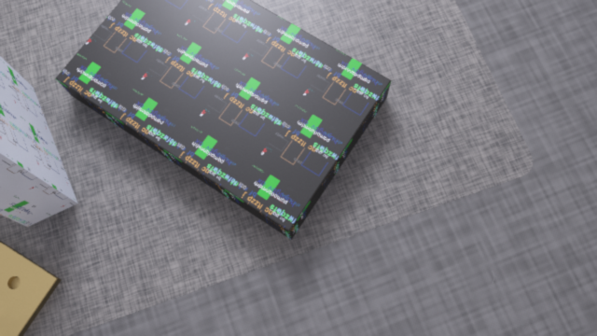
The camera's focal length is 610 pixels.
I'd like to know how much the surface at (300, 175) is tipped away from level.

0°.

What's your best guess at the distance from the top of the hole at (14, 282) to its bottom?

0.006 meters.

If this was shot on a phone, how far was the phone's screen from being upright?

72°.

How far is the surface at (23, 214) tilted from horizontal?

90°.

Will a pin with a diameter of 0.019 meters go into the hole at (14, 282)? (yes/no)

No.

